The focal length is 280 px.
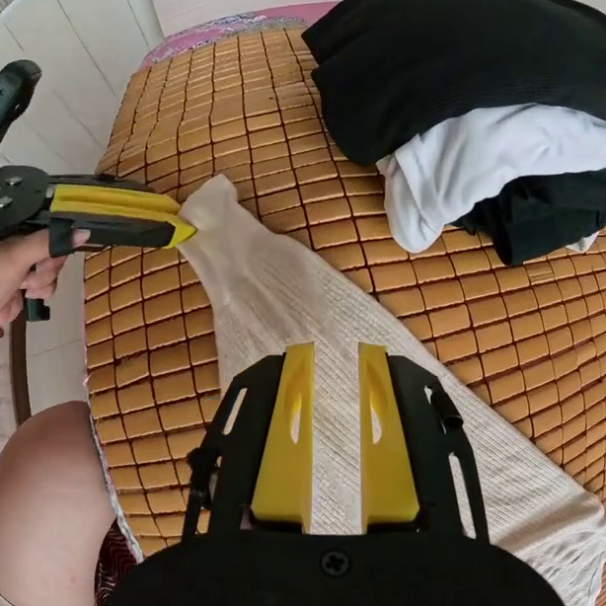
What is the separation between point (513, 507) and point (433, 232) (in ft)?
1.010

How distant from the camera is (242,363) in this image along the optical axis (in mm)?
246

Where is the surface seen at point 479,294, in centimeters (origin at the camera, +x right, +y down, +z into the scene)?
(18.2, -1.4, 25.4)

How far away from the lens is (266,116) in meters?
0.321

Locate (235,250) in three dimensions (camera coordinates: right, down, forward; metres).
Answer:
(-0.067, -0.053, 0.272)

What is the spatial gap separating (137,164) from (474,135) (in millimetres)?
380

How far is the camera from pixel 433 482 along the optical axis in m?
0.055

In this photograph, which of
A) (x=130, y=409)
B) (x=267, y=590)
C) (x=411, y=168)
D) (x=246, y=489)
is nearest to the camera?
(x=267, y=590)

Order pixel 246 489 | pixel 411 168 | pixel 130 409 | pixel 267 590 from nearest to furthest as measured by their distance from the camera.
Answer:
pixel 267 590, pixel 246 489, pixel 411 168, pixel 130 409

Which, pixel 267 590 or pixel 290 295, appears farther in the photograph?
pixel 290 295

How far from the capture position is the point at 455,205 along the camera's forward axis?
169 millimetres

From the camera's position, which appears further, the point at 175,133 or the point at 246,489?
the point at 175,133

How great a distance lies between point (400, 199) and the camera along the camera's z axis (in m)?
0.212

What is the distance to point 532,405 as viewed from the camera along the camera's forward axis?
8.71 inches

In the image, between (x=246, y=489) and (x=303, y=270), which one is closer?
(x=246, y=489)

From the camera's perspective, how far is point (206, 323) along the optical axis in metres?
0.263

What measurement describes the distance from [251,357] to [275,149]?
23.8cm

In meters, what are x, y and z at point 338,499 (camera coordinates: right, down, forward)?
(0.029, 0.181, 0.214)

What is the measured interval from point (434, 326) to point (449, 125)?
17.6 cm

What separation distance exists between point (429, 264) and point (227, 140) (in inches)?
11.02

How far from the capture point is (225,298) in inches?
10.36

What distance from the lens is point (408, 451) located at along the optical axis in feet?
0.213

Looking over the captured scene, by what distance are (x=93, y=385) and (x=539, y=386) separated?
1.645 ft
